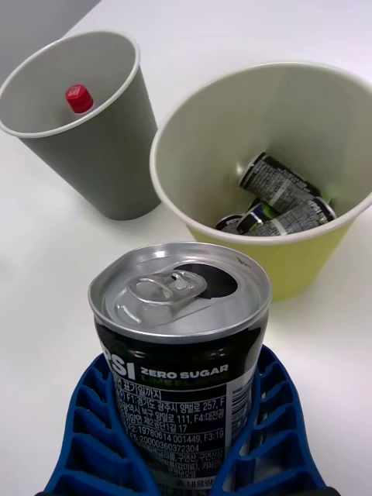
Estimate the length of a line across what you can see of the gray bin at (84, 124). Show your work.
Physical size ≈ 18.0 cm
Edges: (26, 145), (153, 115)
Size in the image = √((153 - 26)² + (145 - 115)²) = 130 px
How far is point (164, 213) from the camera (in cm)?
53.6
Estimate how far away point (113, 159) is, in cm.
41.3
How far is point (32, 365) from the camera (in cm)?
45.2
